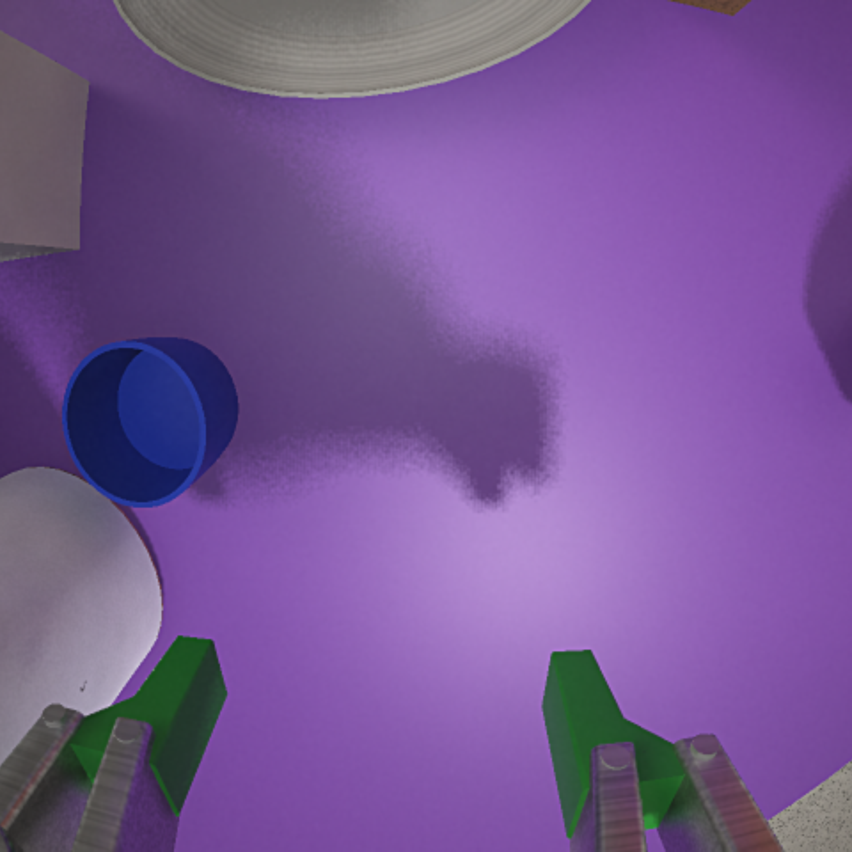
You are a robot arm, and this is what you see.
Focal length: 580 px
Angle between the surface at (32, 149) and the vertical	0 deg
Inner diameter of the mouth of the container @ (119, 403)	3.7 centimetres
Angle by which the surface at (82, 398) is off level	89 deg
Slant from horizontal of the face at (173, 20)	20 deg
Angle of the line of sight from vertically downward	12 deg
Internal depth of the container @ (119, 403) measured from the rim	2.5 centimetres
